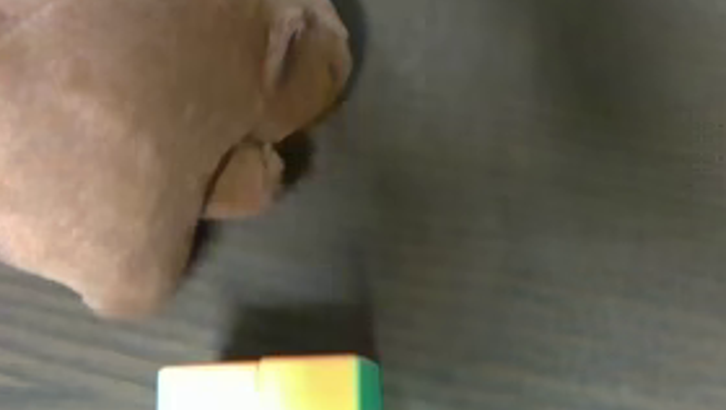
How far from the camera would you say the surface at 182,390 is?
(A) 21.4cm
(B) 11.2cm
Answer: A
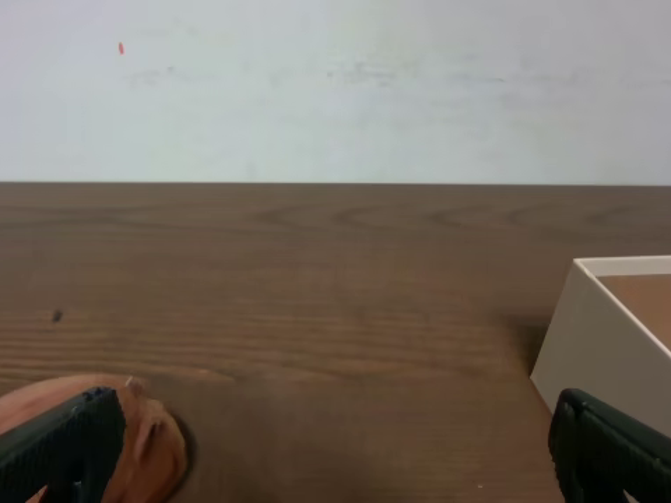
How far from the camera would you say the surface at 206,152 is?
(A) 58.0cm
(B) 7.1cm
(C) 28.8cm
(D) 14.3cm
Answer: A
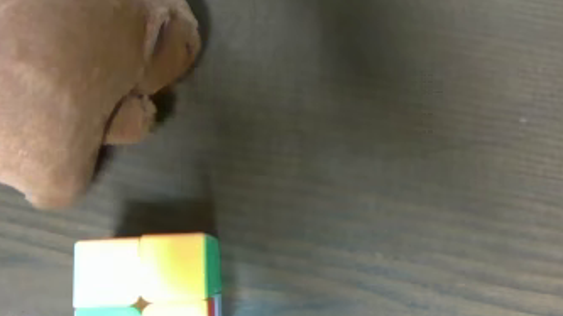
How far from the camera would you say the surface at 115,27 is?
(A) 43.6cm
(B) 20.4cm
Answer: B
